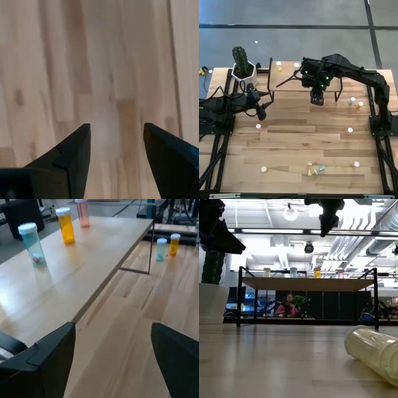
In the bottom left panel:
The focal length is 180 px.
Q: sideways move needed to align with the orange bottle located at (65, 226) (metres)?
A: 0.076 metres left
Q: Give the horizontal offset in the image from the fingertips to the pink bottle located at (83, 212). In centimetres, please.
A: 5.1 centimetres left
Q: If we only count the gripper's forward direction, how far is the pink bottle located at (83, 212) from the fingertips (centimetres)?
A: 34.6 centimetres
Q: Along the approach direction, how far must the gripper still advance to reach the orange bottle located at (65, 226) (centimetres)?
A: 26.0 centimetres
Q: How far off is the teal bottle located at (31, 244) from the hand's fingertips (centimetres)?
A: 22.6 centimetres
